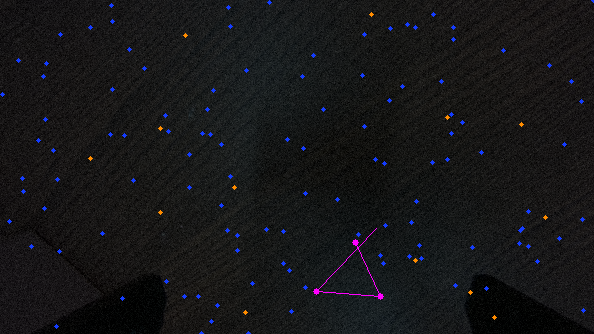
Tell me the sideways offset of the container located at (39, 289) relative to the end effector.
207 mm left.

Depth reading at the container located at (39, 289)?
Around 240 mm.

